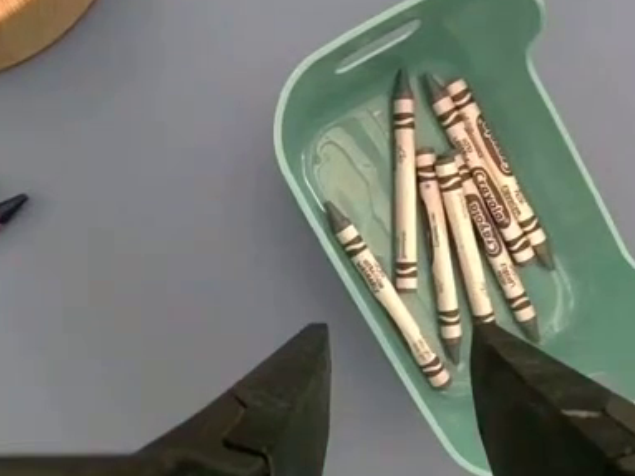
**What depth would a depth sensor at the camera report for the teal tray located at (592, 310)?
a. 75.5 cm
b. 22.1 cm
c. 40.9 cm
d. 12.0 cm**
b. 22.1 cm

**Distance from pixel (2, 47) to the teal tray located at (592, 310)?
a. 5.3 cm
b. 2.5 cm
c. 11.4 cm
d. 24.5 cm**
d. 24.5 cm

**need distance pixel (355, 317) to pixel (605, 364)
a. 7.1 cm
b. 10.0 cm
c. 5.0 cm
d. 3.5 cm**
b. 10.0 cm

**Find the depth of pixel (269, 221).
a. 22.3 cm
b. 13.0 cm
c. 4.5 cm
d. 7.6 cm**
a. 22.3 cm

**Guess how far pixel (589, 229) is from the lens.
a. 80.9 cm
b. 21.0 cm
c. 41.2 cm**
b. 21.0 cm

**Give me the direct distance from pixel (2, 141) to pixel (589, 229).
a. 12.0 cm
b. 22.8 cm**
b. 22.8 cm

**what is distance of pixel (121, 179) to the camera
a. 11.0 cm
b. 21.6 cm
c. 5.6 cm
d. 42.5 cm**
b. 21.6 cm

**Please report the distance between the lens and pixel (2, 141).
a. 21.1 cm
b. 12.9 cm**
a. 21.1 cm

